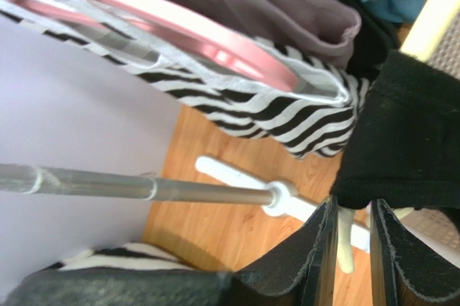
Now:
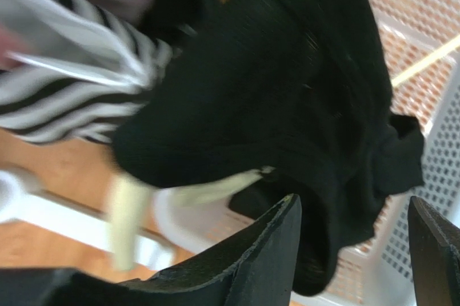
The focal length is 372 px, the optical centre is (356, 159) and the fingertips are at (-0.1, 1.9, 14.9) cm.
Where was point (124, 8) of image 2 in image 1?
[337, 60]
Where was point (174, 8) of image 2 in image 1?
[367, 54]
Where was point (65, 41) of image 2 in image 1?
[308, 84]
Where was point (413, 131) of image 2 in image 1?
out of view
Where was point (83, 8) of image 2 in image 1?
[317, 64]
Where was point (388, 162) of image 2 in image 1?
out of view
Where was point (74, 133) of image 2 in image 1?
[314, 147]
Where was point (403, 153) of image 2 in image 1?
out of view
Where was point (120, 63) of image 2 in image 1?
[335, 91]
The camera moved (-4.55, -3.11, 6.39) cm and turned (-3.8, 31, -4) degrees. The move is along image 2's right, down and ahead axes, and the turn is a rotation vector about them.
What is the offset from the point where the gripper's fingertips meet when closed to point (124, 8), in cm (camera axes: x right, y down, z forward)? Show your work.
Match in image 1: (337, 60)
Lens distortion: small, but the parallax is too slight for a reliable depth
Depth by eye ~ 21.5 cm
Right of the camera ~ -13.6 cm
Down from the camera ~ -8.8 cm
From the fingertips = (right, down, depth) - fingertips = (-13.6, -8.8, 21.5) - (-0.1, 1.9, 14.9) = (-13.5, -10.7, 6.6) cm
Between the fingers? no
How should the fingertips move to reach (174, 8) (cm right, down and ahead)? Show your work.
Match in image 1: (367, 54)
Lens distortion: small, but the parallax is too slight for a reliable depth
Depth by eye ~ 28.4 cm
Right of the camera ~ -14.1 cm
Down from the camera ~ -11.6 cm
From the fingertips = (right, down, depth) - fingertips = (-14.1, -11.6, 28.4) - (-0.1, 1.9, 14.9) = (-14.0, -13.5, 13.5) cm
Between the fingers? no
